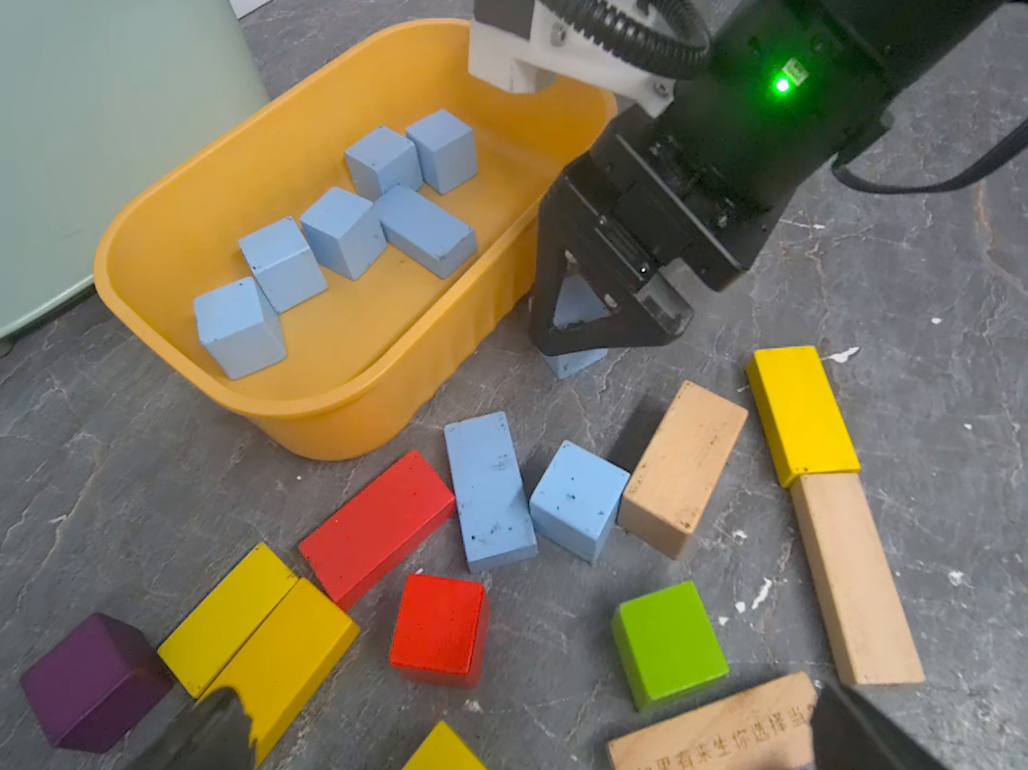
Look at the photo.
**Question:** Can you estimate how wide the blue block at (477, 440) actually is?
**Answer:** A grasp on the blue block at (477, 440) requires a jaw opening of about 28 millimetres.

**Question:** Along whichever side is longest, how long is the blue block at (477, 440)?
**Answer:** At full length, the blue block at (477, 440) measures close to 61 millimetres.

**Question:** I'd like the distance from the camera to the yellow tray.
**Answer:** The yellow tray sits 324 millimetres from the camera.

